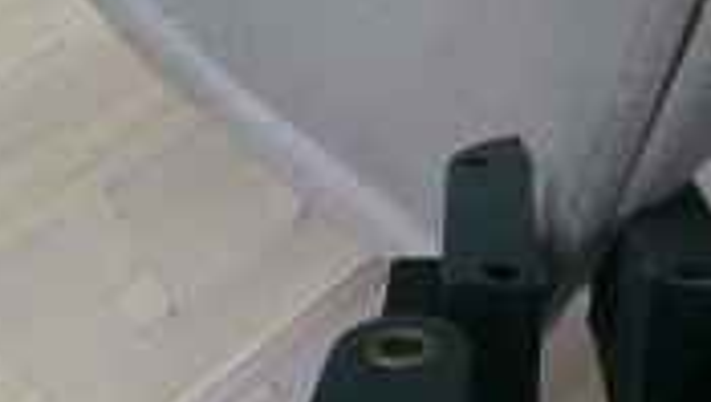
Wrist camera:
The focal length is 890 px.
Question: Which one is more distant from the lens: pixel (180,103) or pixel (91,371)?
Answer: pixel (180,103)

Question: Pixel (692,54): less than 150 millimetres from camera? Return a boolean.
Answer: true

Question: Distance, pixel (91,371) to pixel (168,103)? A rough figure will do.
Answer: 127 millimetres

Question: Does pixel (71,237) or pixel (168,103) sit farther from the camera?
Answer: pixel (168,103)

